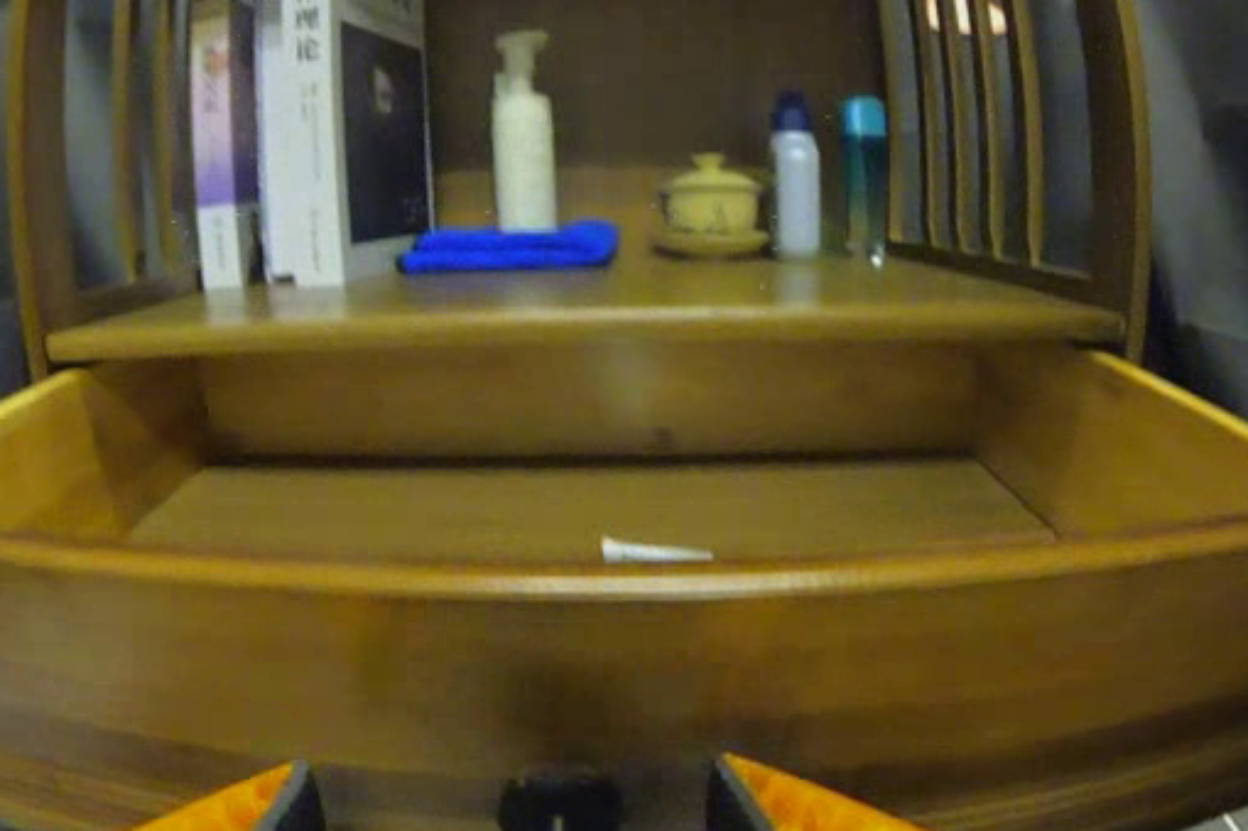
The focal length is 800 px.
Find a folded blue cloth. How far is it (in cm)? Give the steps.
Position in the image: (513, 248)
Edges: (400, 256), (617, 242)
Span in the image = sqrt((617 - 400)**2 + (256 - 242)**2) = 217 px
Actual span ~ 14.6 cm
Distance = focal length * actual span / span in the image = 800 * 14.6 / 217 = 53.8 cm
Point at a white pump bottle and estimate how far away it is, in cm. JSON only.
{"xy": [521, 138], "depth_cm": 53.1}
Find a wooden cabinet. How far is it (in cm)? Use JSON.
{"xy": [584, 15], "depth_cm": 58.5}
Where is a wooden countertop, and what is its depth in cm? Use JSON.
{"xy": [609, 302], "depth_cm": 36.3}
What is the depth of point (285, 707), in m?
0.162
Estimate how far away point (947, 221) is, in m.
0.506
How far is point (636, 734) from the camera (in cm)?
15.4
